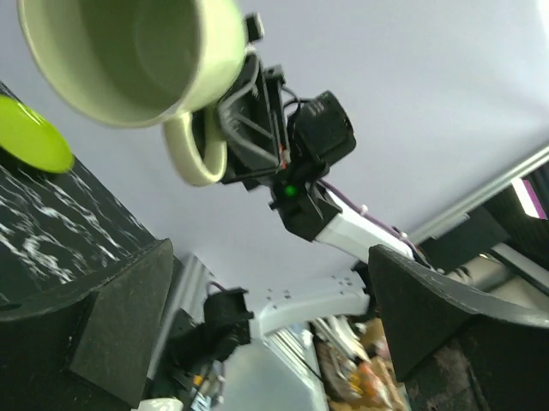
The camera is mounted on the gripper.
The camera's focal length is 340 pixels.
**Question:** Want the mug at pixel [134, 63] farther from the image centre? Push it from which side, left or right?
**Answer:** right

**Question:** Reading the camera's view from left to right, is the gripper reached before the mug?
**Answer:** no

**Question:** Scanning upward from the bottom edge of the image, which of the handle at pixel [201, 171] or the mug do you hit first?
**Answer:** the handle

